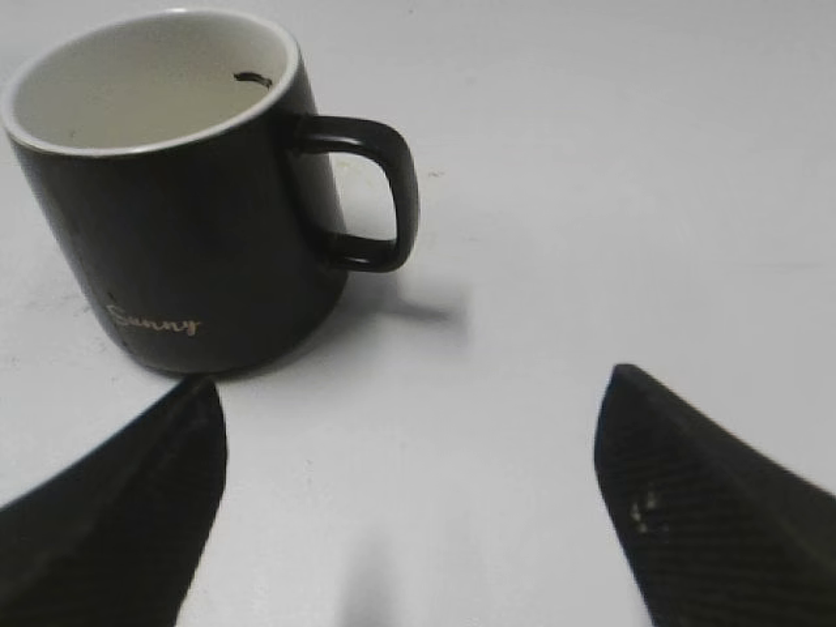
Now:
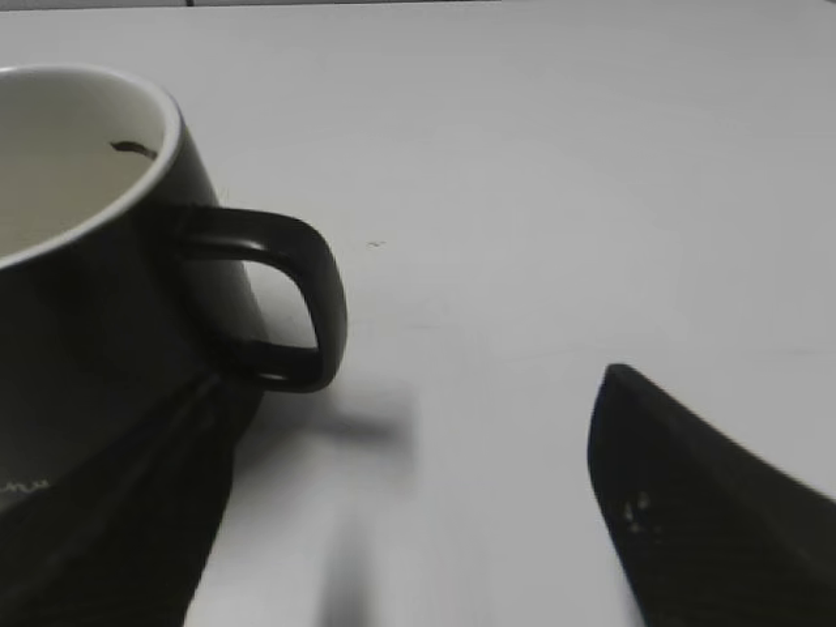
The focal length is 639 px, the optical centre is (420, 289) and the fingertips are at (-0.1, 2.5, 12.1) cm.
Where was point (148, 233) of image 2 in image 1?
[275, 133]
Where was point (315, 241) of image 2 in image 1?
[399, 143]
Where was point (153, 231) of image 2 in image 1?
[278, 131]
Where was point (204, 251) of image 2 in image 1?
[315, 146]
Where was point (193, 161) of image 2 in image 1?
[306, 83]
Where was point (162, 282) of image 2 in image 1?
[281, 172]
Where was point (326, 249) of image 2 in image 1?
[407, 151]
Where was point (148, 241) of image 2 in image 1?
[274, 139]
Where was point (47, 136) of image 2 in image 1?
[184, 67]
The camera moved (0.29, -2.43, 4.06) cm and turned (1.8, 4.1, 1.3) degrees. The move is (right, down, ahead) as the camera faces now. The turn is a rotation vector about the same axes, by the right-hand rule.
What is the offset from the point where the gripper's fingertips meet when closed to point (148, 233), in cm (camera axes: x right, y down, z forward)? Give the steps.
Match in image 1: (275, 133)
Lens distortion: small
With the camera's turn undone = (275, 133) rotated by (-1.8, -4.1, -1.3) degrees = (224, 155)
Disparity in y = 155 - 233 = -78 px
Pixels from centre = 155 - 289 = -134 px
Depth = (focal length * move down - pixels from centre * move ahead) / disparity = (639 * (-2.43) - (-134) * 4.06) / (-78) = (-1552.77 - (-544.04)) / (-78) = -1008.73 / (-78) = 12.9 cm
Right of the camera = (x - centre x) * depth / focal length = (148 - 420) * 12.9 / 639 = -5.5 cm
Down from the camera = (y - centre y) * depth / focal length = (233 - 289) * 12.9 / 639 = -1.1 cm
Offset = (right, down, depth) - fingertips = (-5.5, -1.1, 12.9) - (-0.1, 2.5, 12.1) = (-5.4, -3.6, 0.8) cm
If I closed now, would that point be between the fingertips? no
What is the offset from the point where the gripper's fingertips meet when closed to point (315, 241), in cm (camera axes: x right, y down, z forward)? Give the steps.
Match in image 1: (399, 143)
Lens distortion: small
With the camera's turn undone = (399, 143) rotated by (-1.8, -4.1, -1.3) degrees = (350, 164)
Disparity in y = 164 - 241 = -77 px
Pixels from centre = 164 - 289 = -125 px
Depth = (focal length * move down - pixels from centre * move ahead) / disparity = (639 * (-2.43) - (-125) * 4.06) / (-77) = (-1552.77 - (-507.5)) / (-77) = -1045.27 / (-77) = 13.6 cm
Right of the camera = (x - centre x) * depth / focal length = (315 - 420) * 13.6 / 639 = -2.2 cm
Down from the camera = (y - centre y) * depth / focal length = (241 - 289) * 13.6 / 639 = -1.0 cm
Offset = (right, down, depth) - fingertips = (-2.2, -1.0, 13.6) - (-0.1, 2.5, 12.1) = (-2.1, -3.5, 1.5) cm
If I closed now, would that point be between the fingertips? no
